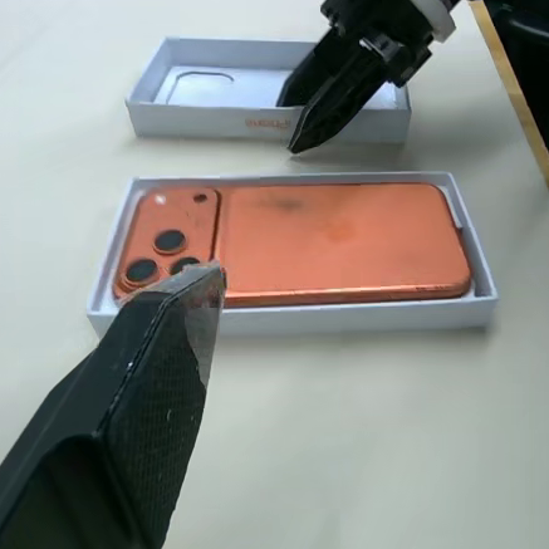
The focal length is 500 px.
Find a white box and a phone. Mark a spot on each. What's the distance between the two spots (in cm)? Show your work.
White box: pixel (467, 310), depth ≈ 21.3 cm
Phone: pixel (375, 241), depth ≈ 23.4 cm
Difference across the image ≈ 4.9 cm
Depth difference = 23.4 − 21.3 = 2.1 cm
Distance = √(difference across the image² + depth difference²) = √(4.9² + 2.1²) = 5.3 cm
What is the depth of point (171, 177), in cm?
25.6
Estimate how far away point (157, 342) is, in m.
0.068
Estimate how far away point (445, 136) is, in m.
0.317
